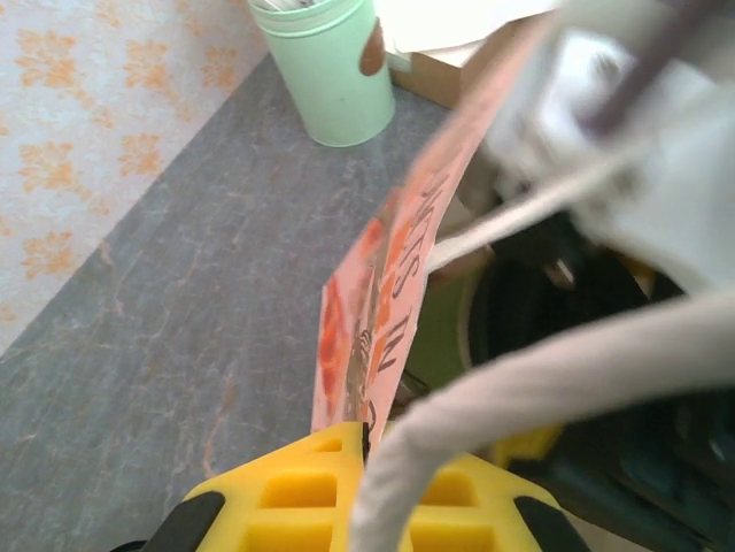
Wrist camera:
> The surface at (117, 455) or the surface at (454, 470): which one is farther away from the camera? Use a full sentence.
Checking the surface at (117, 455) against the surface at (454, 470), the farther from the camera turns out to be the surface at (117, 455).
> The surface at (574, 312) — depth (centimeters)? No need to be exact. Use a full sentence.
From the lens, the surface at (574, 312) is about 17 cm away.
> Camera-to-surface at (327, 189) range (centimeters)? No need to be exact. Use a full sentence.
The camera depth at the surface at (327, 189) is 47 cm.
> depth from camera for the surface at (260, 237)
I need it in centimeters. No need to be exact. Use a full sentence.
The estimated depth of the surface at (260, 237) from the camera is 46 cm.
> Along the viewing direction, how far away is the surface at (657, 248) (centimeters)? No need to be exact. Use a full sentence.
The surface at (657, 248) is at a depth of 9 cm.
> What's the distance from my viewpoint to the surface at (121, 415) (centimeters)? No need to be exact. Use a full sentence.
Seen from the camera, the surface at (121, 415) lies at a depth of 41 cm.
